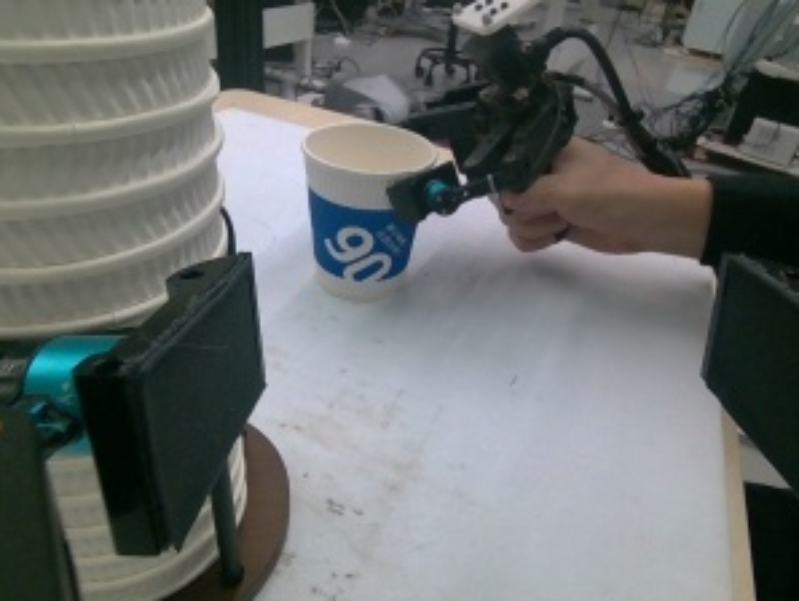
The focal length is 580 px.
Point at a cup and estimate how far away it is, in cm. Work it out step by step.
Position in the image: (363, 154)
Edge pixels: (370, 124), (370, 299)
Size in the image = 299 − 124 = 175 px
Physical size ≈ 11.0 cm
Distance from the camera = focal length × physical size / size in the image = 580 × 11.0 / 175 = 36.5 cm
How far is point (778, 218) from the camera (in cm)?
35.8
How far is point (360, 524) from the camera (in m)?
0.239
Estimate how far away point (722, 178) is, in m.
0.375
